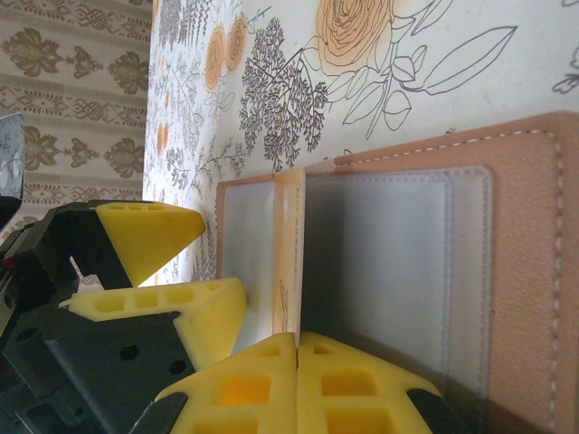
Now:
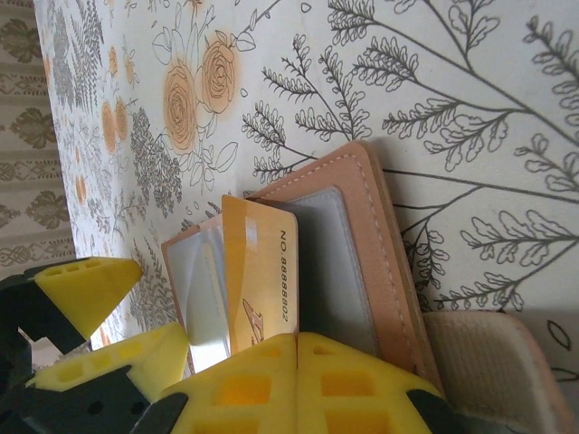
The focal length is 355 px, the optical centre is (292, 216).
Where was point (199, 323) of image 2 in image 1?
hidden
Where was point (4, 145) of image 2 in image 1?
[98, 84]
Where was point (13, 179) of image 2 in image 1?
[99, 120]
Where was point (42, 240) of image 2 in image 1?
[114, 187]
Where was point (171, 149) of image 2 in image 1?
[317, 69]
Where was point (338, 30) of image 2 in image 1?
out of view
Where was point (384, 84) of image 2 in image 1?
out of view
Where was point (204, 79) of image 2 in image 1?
out of view
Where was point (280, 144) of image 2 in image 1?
out of view
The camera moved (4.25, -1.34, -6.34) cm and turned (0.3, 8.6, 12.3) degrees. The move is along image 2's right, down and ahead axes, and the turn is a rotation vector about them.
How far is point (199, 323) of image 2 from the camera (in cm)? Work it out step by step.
Match in image 1: hidden, so can't triangulate
Depth by eye ~ 17.2 cm
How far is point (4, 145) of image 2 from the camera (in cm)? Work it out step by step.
Match in image 1: (98, 84)
Lens distortion: small
Corrected for the turn = (98, 84) rotated by (-0.3, -8.6, -12.3) degrees = (-5, 127)
Disparity in y = 127 - 145 = -18 px
Pixels from centre = 127 - 216 = -89 px
Depth = (focal length * move down - pixels from centre * move ahead) / disparity = (355 * (-1.34) - (-89) * (-6.34)) / (-18) = (-475.7 - 564.26) / (-18) = -1039.96 / (-18) = 57.8 cm
